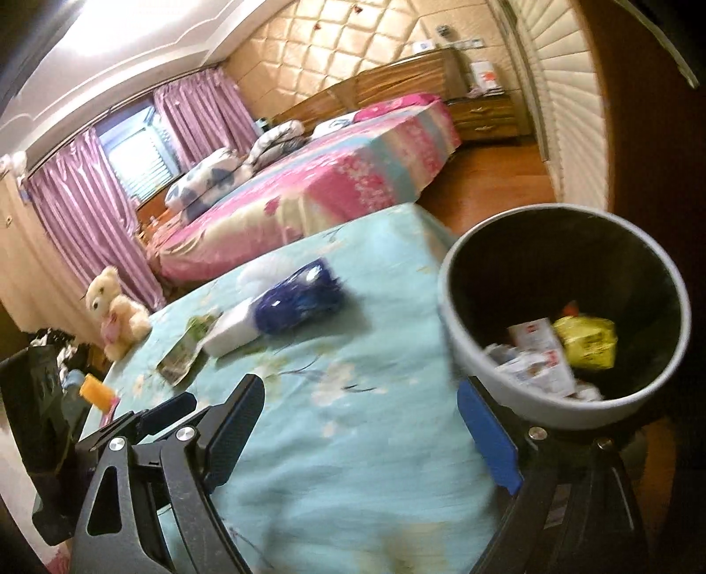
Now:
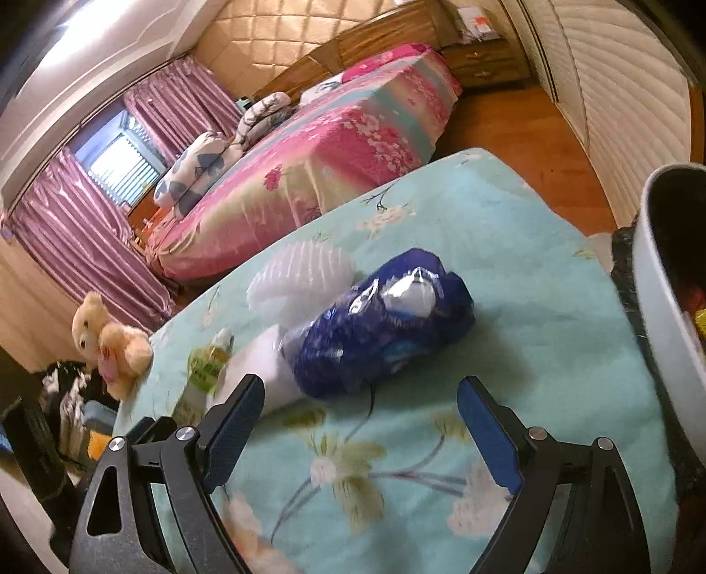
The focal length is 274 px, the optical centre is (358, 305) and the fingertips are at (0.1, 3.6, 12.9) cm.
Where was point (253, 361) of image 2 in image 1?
[232, 316]
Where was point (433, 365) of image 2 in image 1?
[326, 320]
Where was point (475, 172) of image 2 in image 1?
[389, 222]
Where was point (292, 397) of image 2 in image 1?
[251, 337]
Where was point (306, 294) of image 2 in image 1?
[270, 282]
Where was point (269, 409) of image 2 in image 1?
[238, 345]
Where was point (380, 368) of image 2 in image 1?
[294, 317]
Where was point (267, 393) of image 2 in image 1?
[238, 331]
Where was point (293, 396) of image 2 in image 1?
[252, 337]
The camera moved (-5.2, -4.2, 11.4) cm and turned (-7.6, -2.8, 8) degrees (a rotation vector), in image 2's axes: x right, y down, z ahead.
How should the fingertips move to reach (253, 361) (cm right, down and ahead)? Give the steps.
Same point in image 1: (232, 316)
Lens distortion: small
Without the rotation = (232, 316) rotated by (7.6, 2.8, -8) degrees = (248, 296)
Parallax in y = 296 − 361 = -65 px
Pixels from centre = 296 − 305 = -9 px
Depth = (focal length × move down − pixels from centre × move ahead) ÷ parallax = (274 × (-4.2) − (-9) × 11.4) ÷ (-65) = (-1150.8 − (-102.6)) ÷ (-65) = -1048.2 ÷ (-65) = 16.1 cm
Right of the camera ≈ -6.7 cm
Down from the camera ≈ 3.6 cm
From the fingertips = (right, down, depth) − fingertips = (-6.7, 3.6, 16.1) − (0.1, 3.6, 12.9) = (-6.8, 0.0, 3.2) cm
Would closing now pinch that exact spot? no
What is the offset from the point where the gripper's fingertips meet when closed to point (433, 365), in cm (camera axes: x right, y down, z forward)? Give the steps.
Same point in image 1: (326, 320)
Lens distortion: small
Without the rotation = (326, 320) rotated by (7.6, 2.8, -8) degrees = (339, 287)
Parallax in x = 339 − 433 = -94 px
Pixels from centre = 339 − 358 = -19 px
Depth = (focal length × move right − pixels from centre × move ahead) ÷ parallax = (274 × (-5.2) − (-19) × 11.4) ÷ (-94) = (-1424.8 − (-216.6)) ÷ (-94) = -1208.2 ÷ (-94) = 12.9 cm
Right of the camera ≈ 3.6 cm
Down from the camera ≈ 3.0 cm
From the fingertips = (right, down, depth) − fingertips = (3.6, 3.0, 12.9) − (0.1, 3.6, 12.9) = (3.5, -0.6, 0.0) cm
Would closing now pinch that exact spot? maybe
